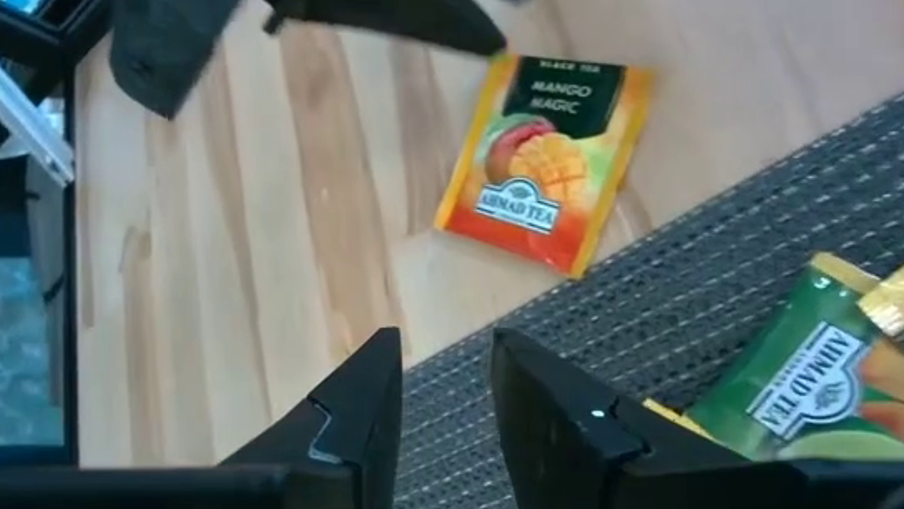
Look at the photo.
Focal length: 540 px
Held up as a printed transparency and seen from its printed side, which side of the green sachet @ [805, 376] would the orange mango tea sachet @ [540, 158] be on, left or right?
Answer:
left
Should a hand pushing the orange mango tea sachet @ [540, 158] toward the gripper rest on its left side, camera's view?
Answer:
no
